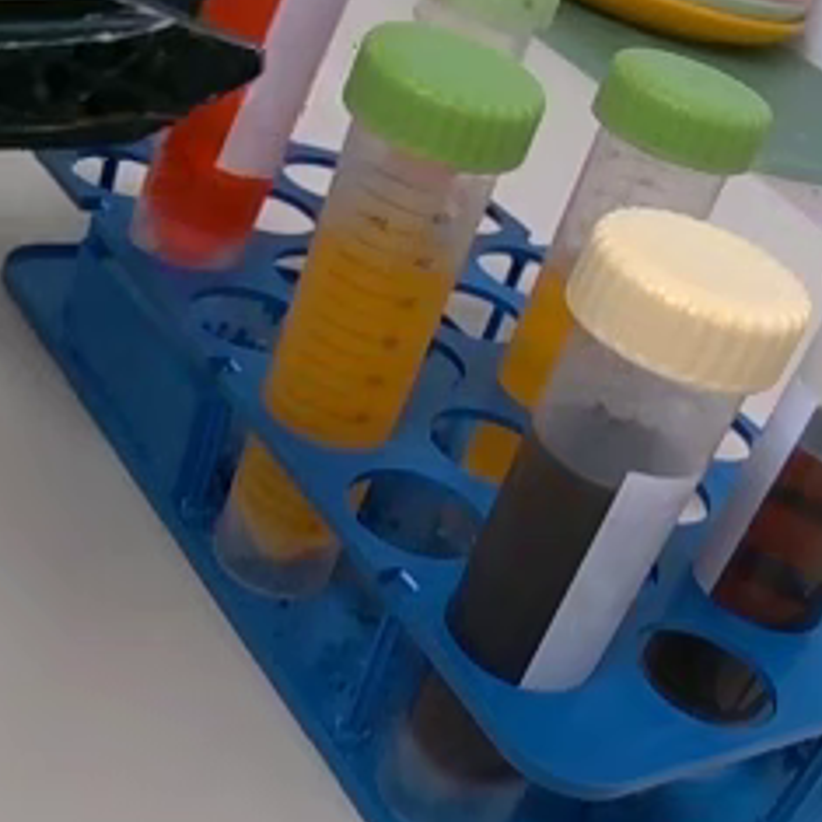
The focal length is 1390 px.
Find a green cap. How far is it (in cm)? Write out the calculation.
Location: (435, 92)
Endpoints: (358, 63), (534, 133)
Span in the image = sqrt((534 - 358)^2 + (133 - 63)^2) = 189 px
Actual span: about 3.4 cm
Distance from the camera = focal length * actual span / span in the image = 1390 * 3.4 / 189 = 25.0 cm
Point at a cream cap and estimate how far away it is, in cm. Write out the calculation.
Location: (669, 292)
Endpoints: (585, 250), (789, 351)
Span in the image = sqrt((789 - 585)^2 + (351 - 250)^2) = 228 px
Actual span: about 3.3 cm
Distance from the camera = focal length * actual span / span in the image = 1390 * 3.3 / 228 = 20.1 cm
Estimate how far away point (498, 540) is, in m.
0.235
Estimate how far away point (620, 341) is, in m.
0.203
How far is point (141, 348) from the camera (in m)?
0.327
